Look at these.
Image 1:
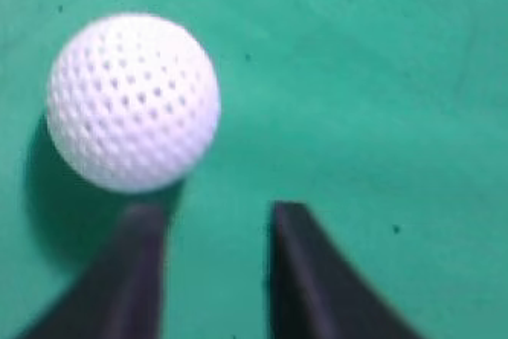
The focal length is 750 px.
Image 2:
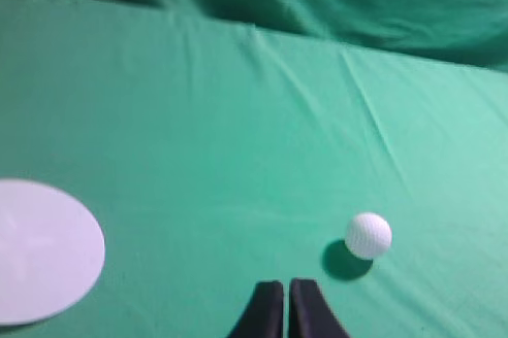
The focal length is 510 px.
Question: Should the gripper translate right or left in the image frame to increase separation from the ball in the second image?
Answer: Left

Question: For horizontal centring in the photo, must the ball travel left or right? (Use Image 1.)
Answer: Right

